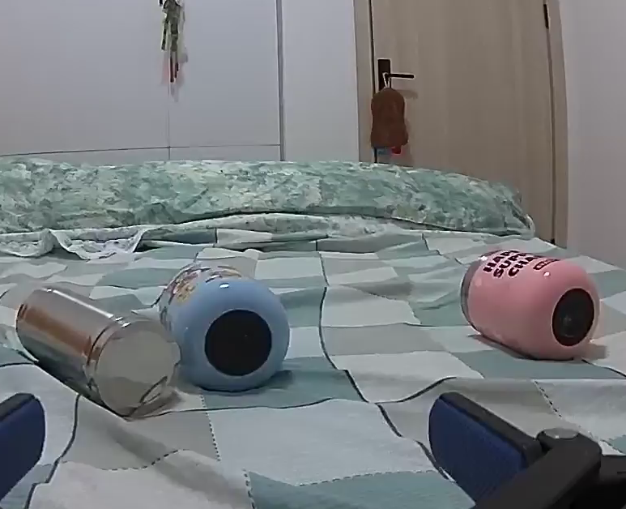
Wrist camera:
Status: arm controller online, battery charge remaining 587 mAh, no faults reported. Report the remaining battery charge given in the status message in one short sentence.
The remaining battery charge is 587 mAh.
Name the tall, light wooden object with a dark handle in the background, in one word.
Door
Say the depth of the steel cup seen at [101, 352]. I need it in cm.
34.4 cm
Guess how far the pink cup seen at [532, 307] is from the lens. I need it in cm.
44.5 cm
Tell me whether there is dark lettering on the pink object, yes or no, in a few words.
Yes, it has dark lettering.
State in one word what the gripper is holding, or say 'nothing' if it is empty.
Nothing
